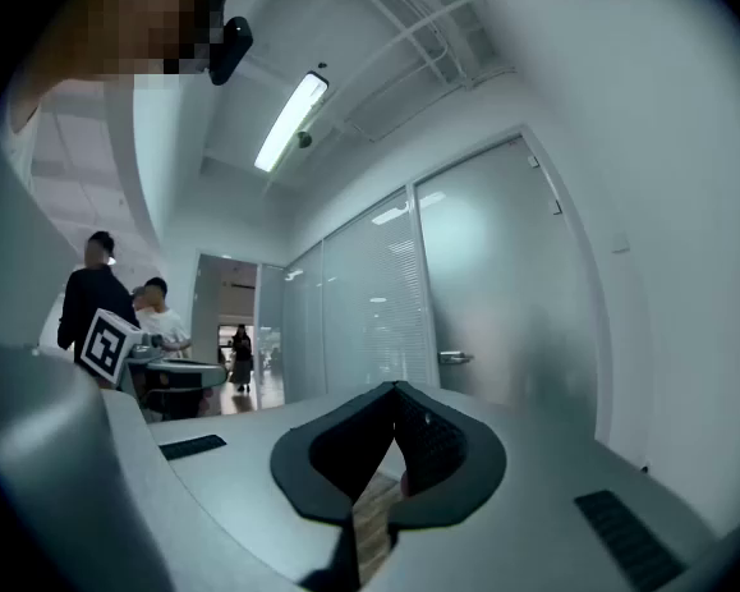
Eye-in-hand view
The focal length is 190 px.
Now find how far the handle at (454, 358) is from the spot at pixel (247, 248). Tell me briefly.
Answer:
Somewhere around 2.79 metres.
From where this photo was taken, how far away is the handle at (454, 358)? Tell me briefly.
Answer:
Its depth is about 1.03 metres.
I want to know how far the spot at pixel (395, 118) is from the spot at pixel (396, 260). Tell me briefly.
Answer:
roughly 1.47 metres
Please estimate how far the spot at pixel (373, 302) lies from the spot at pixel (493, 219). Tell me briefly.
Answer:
Somewhere around 1.00 metres.
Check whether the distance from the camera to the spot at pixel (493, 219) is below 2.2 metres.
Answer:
Yes
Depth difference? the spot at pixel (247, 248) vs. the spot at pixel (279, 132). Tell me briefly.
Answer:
The spot at pixel (247, 248) is farther by 1.17 metres.
